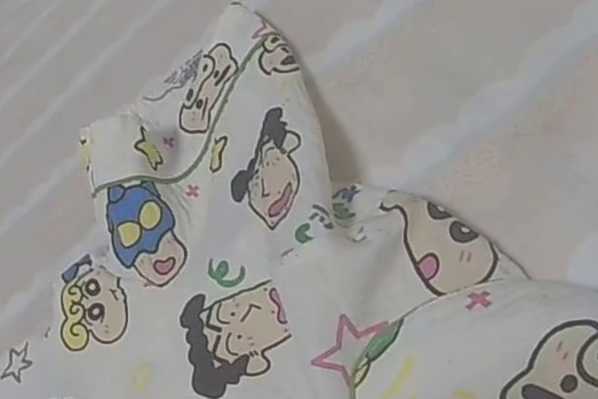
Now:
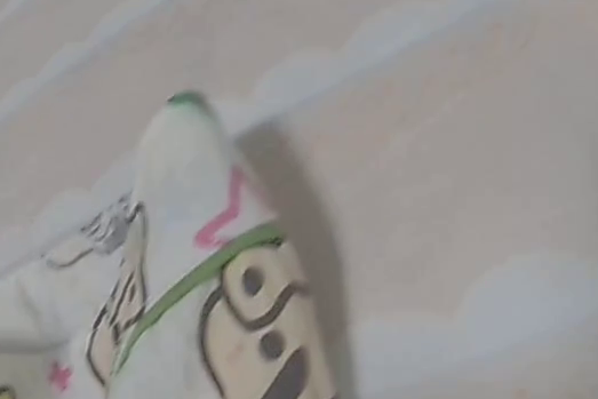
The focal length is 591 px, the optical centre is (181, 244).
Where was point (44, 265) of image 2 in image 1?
[146, 101]
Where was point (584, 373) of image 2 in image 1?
[373, 49]
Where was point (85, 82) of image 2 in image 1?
[151, 32]
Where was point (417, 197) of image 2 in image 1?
[309, 20]
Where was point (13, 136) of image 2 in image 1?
[112, 69]
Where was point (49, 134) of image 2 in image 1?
[135, 60]
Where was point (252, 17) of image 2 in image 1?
out of view
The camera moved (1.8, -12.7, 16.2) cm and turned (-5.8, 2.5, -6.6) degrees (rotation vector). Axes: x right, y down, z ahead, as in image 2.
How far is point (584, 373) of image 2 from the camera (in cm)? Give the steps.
In image 1: (373, 49)
Lens distortion: too large to triangulate
Depth: about 8.9 cm
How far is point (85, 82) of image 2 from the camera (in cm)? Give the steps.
In image 1: (151, 32)
Lens distortion: too large to triangulate
Depth: about 21.6 cm
